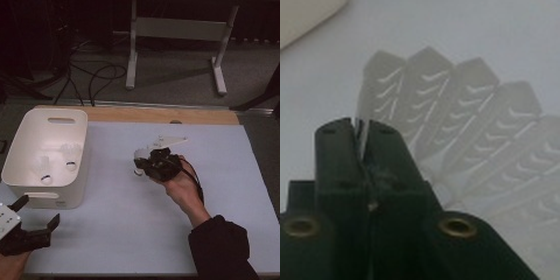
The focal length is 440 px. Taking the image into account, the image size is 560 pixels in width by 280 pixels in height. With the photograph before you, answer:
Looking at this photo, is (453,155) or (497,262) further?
(453,155)

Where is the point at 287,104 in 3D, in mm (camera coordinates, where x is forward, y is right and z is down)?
(265, -82, -22)

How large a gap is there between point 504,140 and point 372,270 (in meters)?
0.111

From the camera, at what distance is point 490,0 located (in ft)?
1.107

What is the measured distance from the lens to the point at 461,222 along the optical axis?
0.076 meters

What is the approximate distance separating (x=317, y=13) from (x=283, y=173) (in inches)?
4.52

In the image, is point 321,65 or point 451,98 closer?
point 451,98

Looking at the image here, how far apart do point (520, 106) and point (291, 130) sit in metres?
0.134

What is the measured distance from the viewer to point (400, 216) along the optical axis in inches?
3.13

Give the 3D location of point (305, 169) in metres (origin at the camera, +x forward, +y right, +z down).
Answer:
(0.240, -0.064, 0.017)

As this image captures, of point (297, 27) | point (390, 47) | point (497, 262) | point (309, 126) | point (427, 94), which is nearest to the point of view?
point (497, 262)

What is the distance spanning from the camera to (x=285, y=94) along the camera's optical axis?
26.9 centimetres

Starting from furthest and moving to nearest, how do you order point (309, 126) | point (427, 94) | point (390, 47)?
1. point (390, 47)
2. point (309, 126)
3. point (427, 94)

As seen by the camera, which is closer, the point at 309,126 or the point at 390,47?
the point at 309,126

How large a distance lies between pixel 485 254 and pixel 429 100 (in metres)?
0.113

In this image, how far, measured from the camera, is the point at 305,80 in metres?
0.278

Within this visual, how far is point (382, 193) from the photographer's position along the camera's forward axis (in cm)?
7.9

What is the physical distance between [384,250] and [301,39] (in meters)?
0.248

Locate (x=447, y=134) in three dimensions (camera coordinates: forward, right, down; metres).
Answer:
(0.180, 0.010, -0.002)

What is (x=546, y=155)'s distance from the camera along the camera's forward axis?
0.182m

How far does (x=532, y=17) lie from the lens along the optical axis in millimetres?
331

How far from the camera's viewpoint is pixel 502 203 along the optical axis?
0.183 metres
